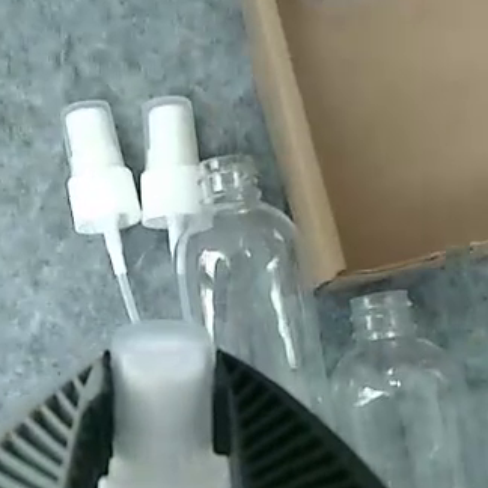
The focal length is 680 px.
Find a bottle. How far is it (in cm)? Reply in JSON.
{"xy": [243, 289], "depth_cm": 24.2}
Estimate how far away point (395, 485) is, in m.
0.228
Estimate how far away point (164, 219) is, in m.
0.239
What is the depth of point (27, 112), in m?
0.263
